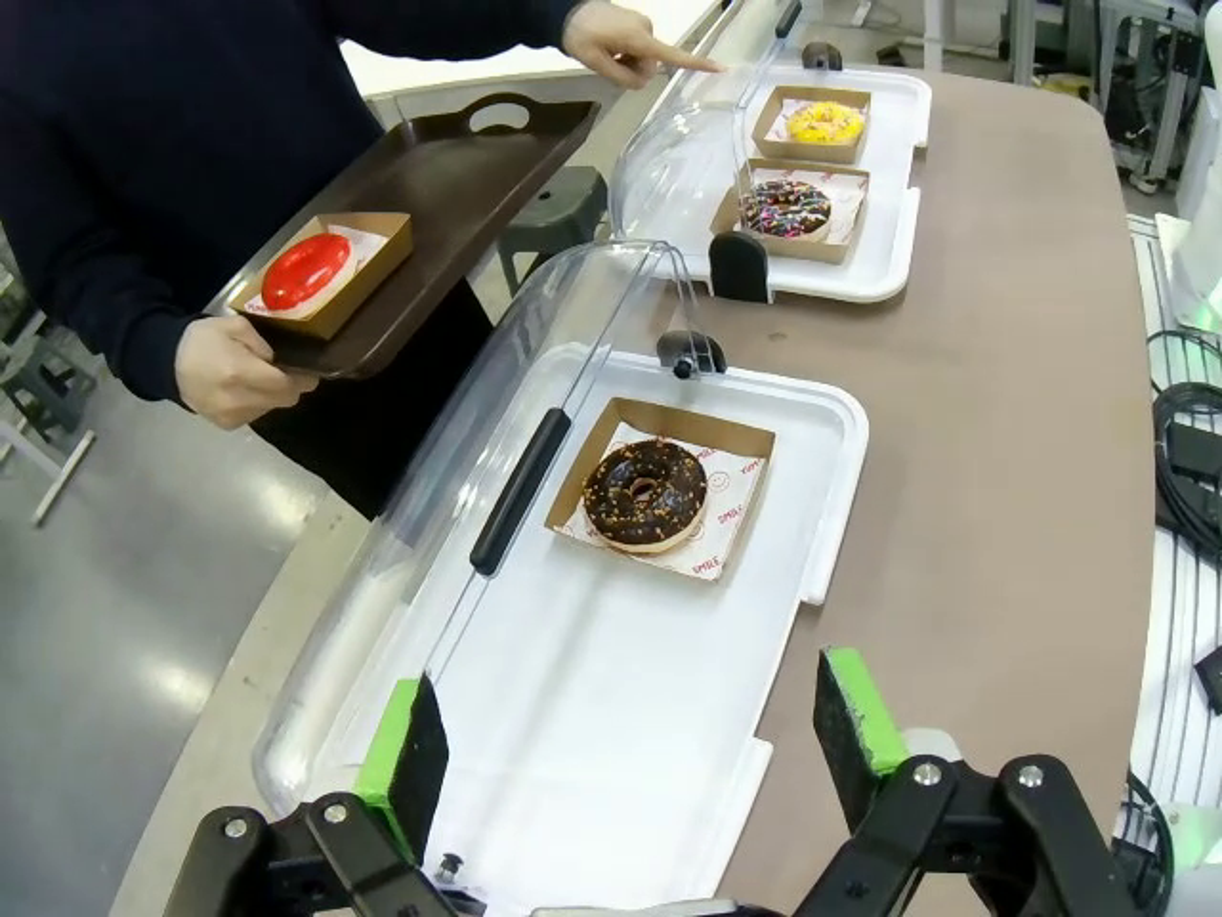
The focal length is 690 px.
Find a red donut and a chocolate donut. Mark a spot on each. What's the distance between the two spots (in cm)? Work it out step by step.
Red donut: at (298, 276), depth: about 50.8 cm
Chocolate donut: at (642, 497), depth: about 51.1 cm
Offset in the image plane: about 32.8 cm
Depth offset = 51.1 - 50.8 = 0.3 cm
Total distance = sqrt(offset in the image plane^2 + depth offset^2) = sqrt(32.8^2 + 0.3^2) = 32.8 cm
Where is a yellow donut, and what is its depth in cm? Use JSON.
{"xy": [825, 123], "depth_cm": 72.0}
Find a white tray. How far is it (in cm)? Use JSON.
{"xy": [604, 679], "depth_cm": 46.8}
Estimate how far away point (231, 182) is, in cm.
55.6
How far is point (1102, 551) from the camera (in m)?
0.426
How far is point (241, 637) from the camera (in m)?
1.686
